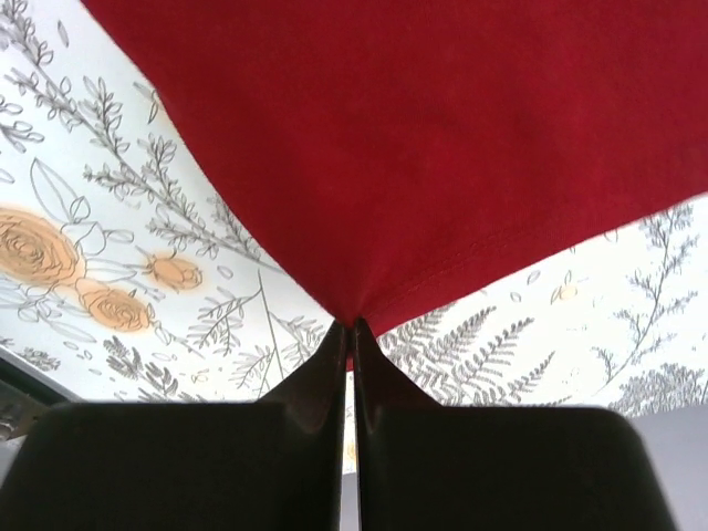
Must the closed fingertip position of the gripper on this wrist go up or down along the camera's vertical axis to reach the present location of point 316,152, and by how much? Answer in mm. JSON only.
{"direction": "up", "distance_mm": 55}

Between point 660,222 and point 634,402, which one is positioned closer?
point 660,222

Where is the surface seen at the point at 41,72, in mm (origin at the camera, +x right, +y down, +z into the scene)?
(-89, -57, 123)

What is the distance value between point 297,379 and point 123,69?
3.98 inches

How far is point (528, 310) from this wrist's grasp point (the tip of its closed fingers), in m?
0.085

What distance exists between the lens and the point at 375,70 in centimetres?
11.7

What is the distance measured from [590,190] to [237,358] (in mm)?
167

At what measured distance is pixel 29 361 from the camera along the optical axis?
0.705 feet

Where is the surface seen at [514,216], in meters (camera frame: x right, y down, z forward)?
(0.053, -0.018, 0.144)

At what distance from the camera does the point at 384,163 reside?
13.3 centimetres

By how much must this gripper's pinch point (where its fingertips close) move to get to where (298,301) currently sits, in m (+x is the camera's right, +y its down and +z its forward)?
(-0.023, -0.006, 0.036)

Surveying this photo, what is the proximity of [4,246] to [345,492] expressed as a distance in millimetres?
171

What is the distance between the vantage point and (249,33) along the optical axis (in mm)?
114

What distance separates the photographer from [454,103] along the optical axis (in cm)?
12.3

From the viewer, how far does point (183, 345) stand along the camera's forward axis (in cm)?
20.6

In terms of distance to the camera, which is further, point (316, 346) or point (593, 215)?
point (316, 346)

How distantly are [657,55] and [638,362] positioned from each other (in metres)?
0.151

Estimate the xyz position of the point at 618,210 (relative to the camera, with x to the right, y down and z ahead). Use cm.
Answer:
(9.2, -2.1, 14.9)

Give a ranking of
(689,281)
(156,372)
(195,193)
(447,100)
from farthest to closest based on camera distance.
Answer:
(156,372) → (689,281) → (195,193) → (447,100)

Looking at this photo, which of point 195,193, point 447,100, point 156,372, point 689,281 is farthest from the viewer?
point 156,372

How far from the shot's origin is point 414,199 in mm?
139

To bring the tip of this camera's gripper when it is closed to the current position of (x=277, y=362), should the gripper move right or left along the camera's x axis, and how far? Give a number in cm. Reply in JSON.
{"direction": "left", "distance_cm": 3.7}

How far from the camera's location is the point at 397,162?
0.133m

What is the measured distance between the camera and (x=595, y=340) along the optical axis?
20.0 centimetres

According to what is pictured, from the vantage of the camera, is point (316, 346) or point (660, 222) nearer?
point (660, 222)

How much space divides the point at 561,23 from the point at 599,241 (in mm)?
82

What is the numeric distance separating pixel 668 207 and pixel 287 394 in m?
0.146
